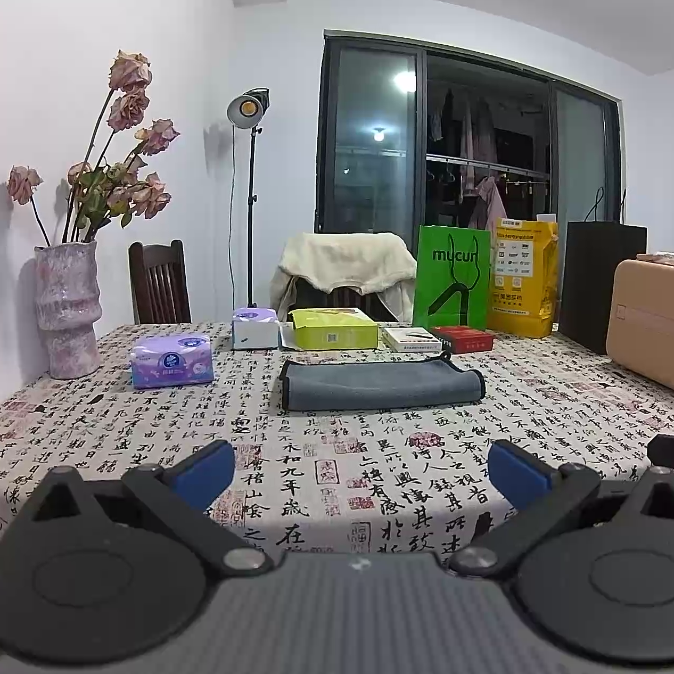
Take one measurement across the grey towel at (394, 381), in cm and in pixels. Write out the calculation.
Physical size ≈ 28.6 cm
Endpoints: (282, 387), (483, 377)
Size in pixels = √((483 - 282)² + (387 - 377)²) = 201 px
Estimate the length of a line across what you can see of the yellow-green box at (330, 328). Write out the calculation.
Physical size ≈ 17.1 cm
Endpoints: (294, 330), (378, 327)
Size in pixels = √((378 - 294)² + (330 - 327)²) = 84 px
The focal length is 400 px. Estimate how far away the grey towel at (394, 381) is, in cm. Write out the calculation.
Depth = focal length × physical size / size in pixels = 400 × 28.6 / 201 = 56.9 cm
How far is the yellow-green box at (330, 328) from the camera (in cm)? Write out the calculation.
Depth = focal length × physical size / size in pixels = 400 × 17.1 / 84 = 81.4 cm
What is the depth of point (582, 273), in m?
0.920
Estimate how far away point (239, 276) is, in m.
2.020
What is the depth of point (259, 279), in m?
2.175
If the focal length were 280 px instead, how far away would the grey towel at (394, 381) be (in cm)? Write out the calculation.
Depth = focal length × physical size / size in pixels = 280 × 28.6 / 201 = 39.8 cm
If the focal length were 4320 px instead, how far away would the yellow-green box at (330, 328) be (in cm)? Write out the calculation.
Depth = focal length × physical size / size in pixels = 4320 × 17.1 / 84 = 879.4 cm
